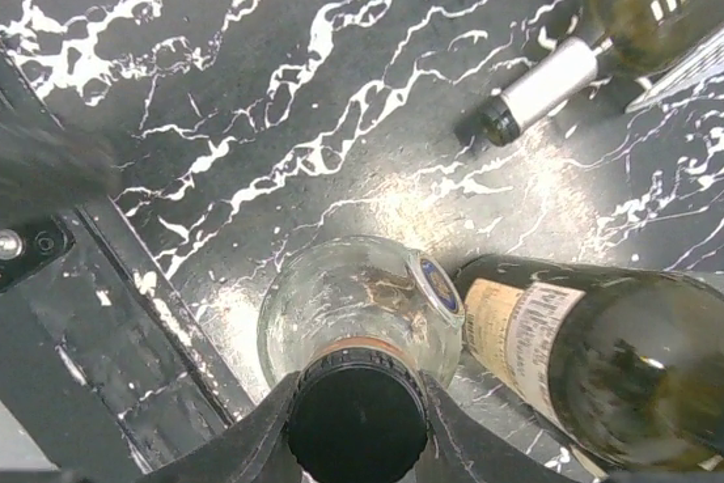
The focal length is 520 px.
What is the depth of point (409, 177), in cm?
35.2
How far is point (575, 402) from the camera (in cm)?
18.4
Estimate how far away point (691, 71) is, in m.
0.313
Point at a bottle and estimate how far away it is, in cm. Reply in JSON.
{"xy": [629, 38], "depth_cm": 29.3}
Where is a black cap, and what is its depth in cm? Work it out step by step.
Location: (358, 411)
Edges: (289, 420), (424, 420)
Size in pixels = 424 - 289 = 135 px
Actual size ≈ 2.9 cm
Distance = focal length · actual size / size in pixels = 520 · 2.9 / 135 = 11.2 cm
